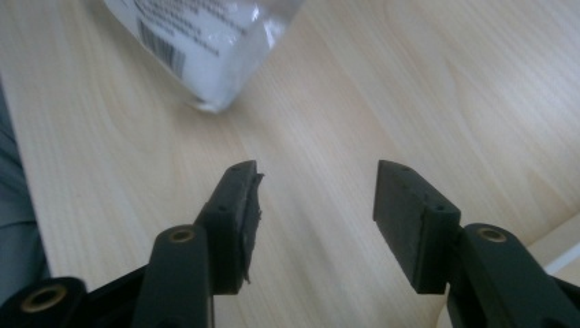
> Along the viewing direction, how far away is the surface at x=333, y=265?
15.2 centimetres
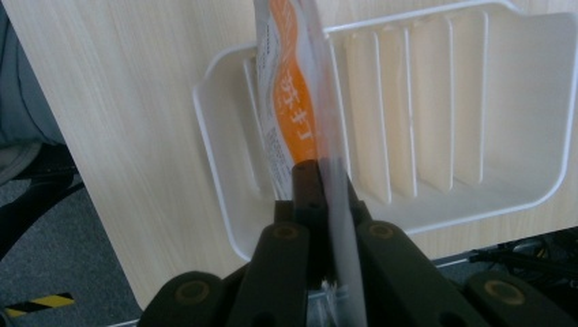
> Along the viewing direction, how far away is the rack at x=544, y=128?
20.5 centimetres
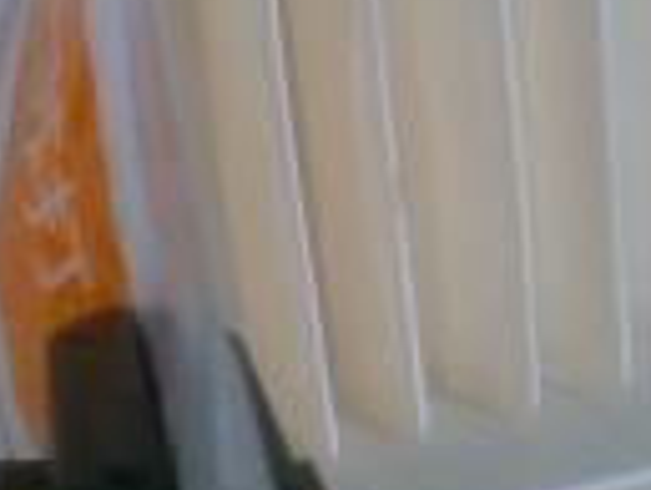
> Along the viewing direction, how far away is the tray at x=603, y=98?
28.6 centimetres
